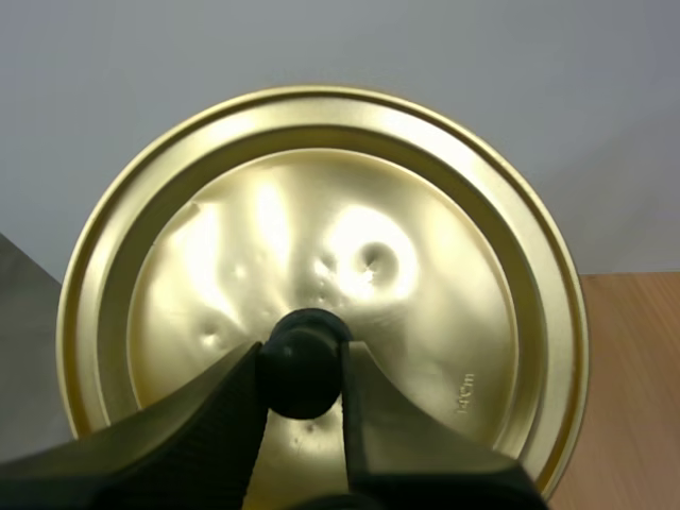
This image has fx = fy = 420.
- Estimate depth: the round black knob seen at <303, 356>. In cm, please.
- 11.6 cm
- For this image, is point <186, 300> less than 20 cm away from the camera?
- yes
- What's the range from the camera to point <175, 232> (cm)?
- 15.6 cm
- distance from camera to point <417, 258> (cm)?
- 15.0 cm
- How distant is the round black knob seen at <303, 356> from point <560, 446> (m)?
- 0.092 m
